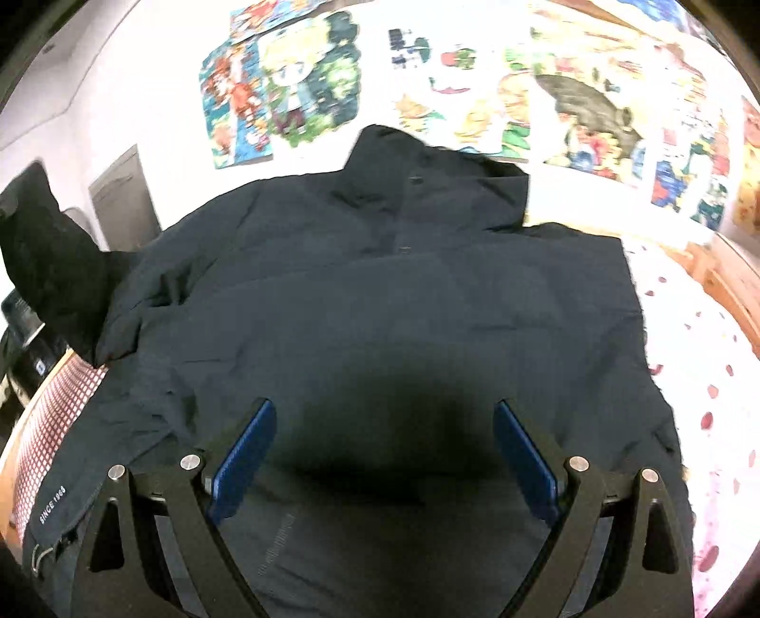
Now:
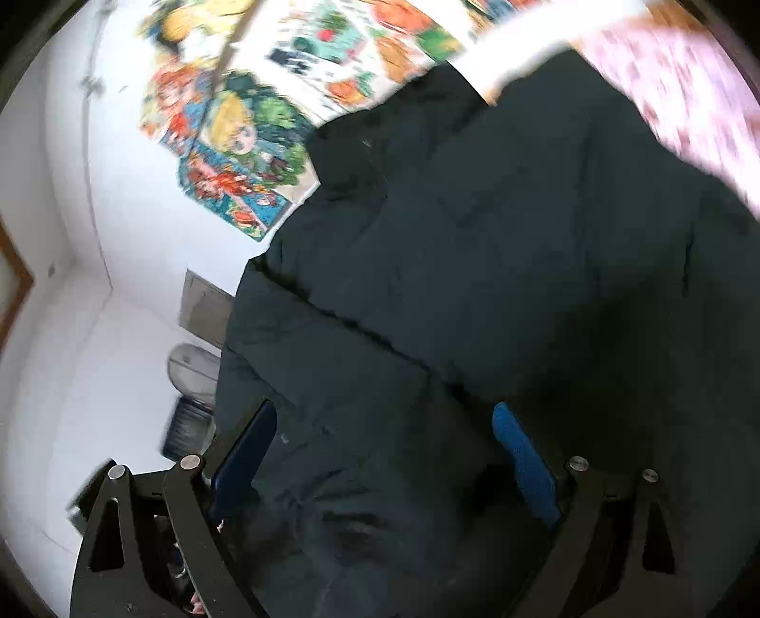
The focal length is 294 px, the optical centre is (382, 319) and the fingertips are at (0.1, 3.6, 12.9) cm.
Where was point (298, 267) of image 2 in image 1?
[268, 233]
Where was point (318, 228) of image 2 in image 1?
[313, 212]
